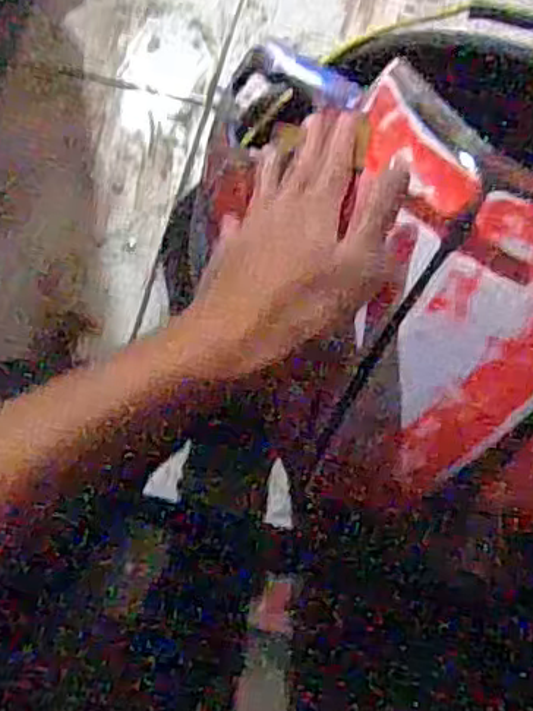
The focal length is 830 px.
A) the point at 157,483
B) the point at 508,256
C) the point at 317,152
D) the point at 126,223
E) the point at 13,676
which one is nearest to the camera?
the point at 13,676

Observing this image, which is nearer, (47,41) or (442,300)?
(442,300)

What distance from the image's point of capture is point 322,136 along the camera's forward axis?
0.456 metres

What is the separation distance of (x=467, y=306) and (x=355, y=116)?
0.430 feet

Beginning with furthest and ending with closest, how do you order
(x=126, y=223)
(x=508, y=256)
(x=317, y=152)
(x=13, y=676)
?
1. (x=126, y=223)
2. (x=317, y=152)
3. (x=508, y=256)
4. (x=13, y=676)

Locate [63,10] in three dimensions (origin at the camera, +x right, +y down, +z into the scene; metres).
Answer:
(-0.216, -0.370, 0.883)

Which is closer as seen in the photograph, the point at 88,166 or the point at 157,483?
the point at 157,483

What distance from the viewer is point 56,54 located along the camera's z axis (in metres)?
0.868

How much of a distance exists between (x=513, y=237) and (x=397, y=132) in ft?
0.293

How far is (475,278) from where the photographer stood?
39.7cm

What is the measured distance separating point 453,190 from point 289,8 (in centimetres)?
57.6

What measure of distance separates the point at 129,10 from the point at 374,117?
553 millimetres

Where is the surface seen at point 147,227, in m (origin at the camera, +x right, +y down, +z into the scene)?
(-0.116, -0.127, 0.817)

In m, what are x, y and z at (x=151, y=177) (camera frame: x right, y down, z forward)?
(-0.115, -0.180, 0.835)

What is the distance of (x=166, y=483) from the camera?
1.128ft

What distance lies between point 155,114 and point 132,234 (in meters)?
0.141

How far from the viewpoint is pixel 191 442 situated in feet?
1.147

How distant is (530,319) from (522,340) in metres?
0.010

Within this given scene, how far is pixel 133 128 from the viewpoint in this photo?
0.852 metres

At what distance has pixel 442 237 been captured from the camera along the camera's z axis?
1.322 ft

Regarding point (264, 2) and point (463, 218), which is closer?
point (463, 218)

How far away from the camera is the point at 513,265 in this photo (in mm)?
392

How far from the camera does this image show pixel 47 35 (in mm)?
870
